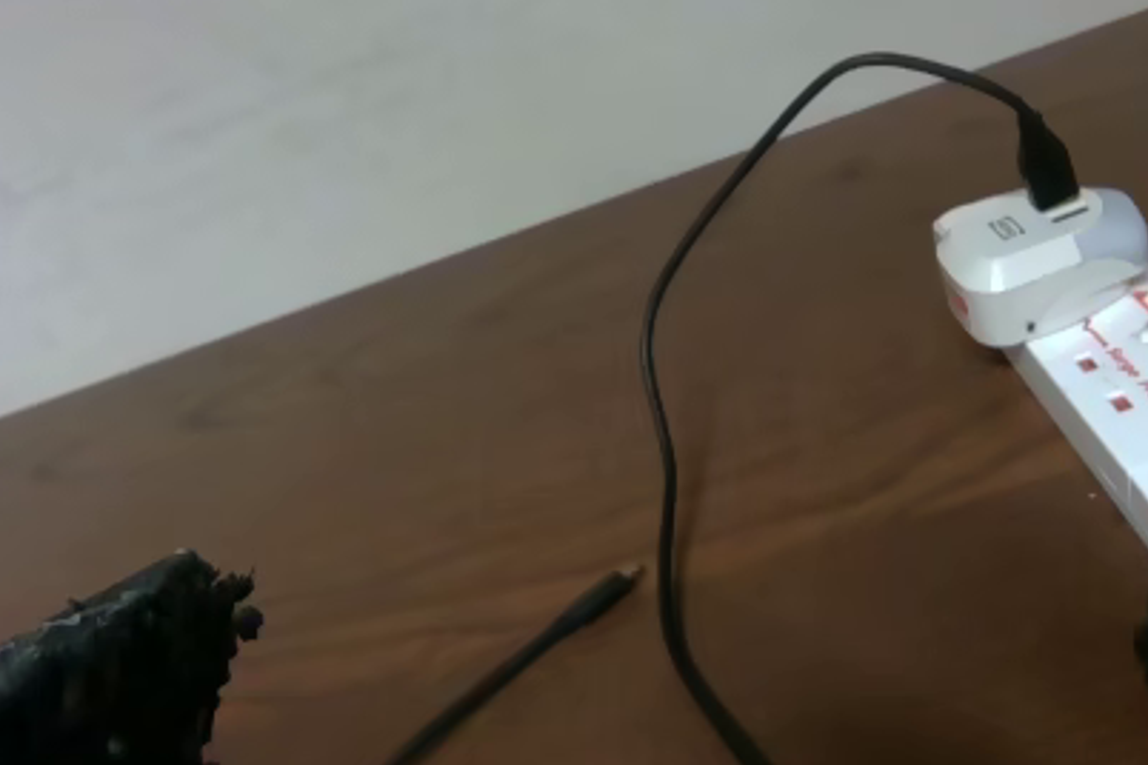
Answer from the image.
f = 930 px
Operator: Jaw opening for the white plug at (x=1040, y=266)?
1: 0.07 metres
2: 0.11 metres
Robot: 1
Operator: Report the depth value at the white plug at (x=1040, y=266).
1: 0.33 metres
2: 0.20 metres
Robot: 1
